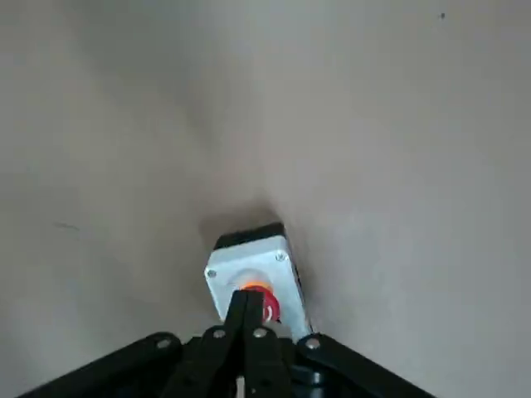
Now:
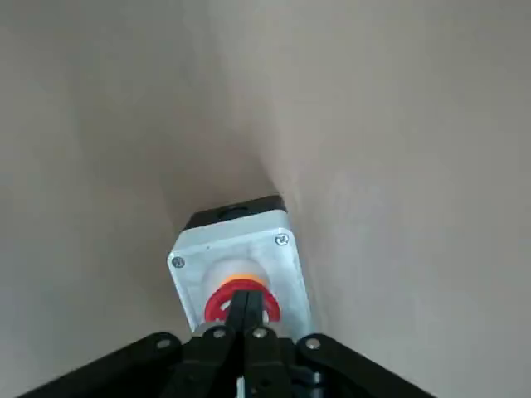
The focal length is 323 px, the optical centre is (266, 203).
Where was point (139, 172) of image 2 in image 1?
[180, 207]
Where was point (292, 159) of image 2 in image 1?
[290, 196]
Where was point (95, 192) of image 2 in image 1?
[148, 223]
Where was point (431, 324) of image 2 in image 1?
[403, 317]
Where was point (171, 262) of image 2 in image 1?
[207, 274]
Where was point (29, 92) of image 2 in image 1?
[104, 155]
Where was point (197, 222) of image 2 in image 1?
[223, 244]
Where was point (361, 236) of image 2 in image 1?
[344, 250]
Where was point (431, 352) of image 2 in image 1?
[405, 340]
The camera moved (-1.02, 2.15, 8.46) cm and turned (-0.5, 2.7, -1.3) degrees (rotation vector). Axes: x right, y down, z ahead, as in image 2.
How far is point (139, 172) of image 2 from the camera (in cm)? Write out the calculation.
In image 1: (180, 207)
Lens distortion: small
Corrected for the turn = (180, 207) rotated by (0.5, -2.7, 1.3) degrees = (163, 202)
Parallax in y = 202 - 172 = 30 px
Pixels from centre = 202 - 203 = -1 px
Depth = (focal length × move down - pixels from centre × move ahead) / parallax = (323 × 2.15 - (-1) × 8.46) / 30 = (694.45 - (-8.46)) / 30 = 702.91 / 30 = 23.4 cm
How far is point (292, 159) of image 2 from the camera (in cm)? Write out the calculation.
In image 1: (290, 196)
Lens distortion: small
Corrected for the turn = (290, 196) rotated by (0.5, -2.7, 1.3) degrees = (275, 194)
Parallax in y = 194 - 159 = 35 px
Pixels from centre = 194 - 203 = -9 px
Depth = (focal length × move down - pixels from centre × move ahead) / parallax = (323 × 2.15 - (-9) × 8.46) / 35 = (694.45 - (-76.14)) / 35 = 770.59 / 35 = 22.0 cm
